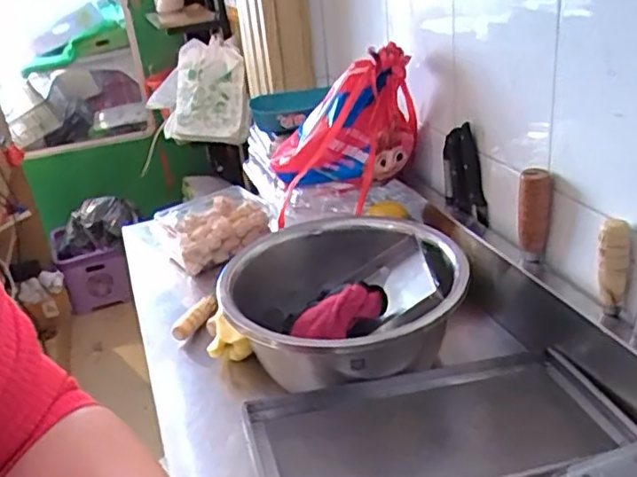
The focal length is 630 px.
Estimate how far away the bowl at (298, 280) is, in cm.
74.2
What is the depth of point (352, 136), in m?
0.86
